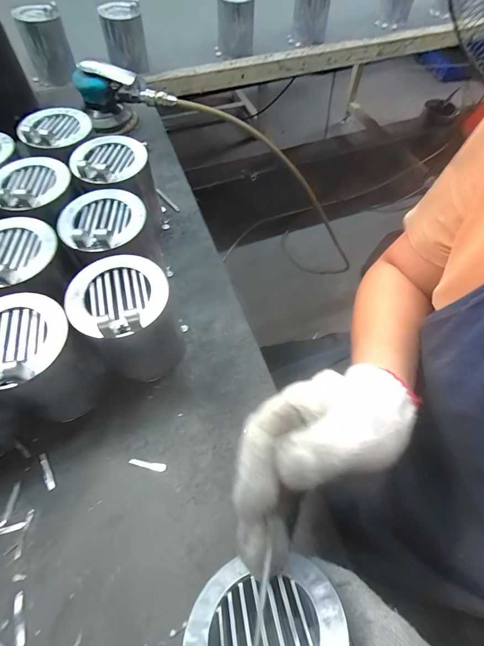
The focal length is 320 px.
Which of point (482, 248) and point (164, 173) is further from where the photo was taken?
point (164, 173)

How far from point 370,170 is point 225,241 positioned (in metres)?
0.824

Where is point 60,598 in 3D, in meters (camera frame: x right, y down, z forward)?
(-0.150, 0.228, 0.266)

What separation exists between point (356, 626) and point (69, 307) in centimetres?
29.8

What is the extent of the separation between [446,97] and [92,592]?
7.061 ft

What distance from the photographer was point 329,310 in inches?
50.50

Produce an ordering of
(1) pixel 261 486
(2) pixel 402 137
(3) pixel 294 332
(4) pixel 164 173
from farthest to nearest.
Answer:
1. (2) pixel 402 137
2. (3) pixel 294 332
3. (4) pixel 164 173
4. (1) pixel 261 486

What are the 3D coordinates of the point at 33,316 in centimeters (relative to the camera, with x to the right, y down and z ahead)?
(-17.9, -0.6, 27.3)

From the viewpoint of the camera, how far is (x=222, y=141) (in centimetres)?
147.1

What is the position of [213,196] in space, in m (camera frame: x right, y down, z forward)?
(-0.118, -0.533, 1.333)

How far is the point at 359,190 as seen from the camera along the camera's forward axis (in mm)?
1487

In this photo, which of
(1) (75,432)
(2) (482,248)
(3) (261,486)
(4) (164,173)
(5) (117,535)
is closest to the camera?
(3) (261,486)

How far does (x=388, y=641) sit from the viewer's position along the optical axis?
0.564ft

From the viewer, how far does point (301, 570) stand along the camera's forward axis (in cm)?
19.2

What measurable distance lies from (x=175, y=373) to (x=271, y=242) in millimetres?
1118

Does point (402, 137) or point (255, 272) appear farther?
point (402, 137)

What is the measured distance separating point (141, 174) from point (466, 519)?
1.610 ft

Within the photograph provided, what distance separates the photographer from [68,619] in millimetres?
259

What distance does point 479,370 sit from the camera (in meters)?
0.224

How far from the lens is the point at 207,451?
32.3 centimetres

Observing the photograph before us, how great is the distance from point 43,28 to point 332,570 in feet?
2.801

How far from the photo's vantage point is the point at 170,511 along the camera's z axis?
0.978 feet

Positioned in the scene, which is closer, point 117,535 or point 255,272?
point 117,535
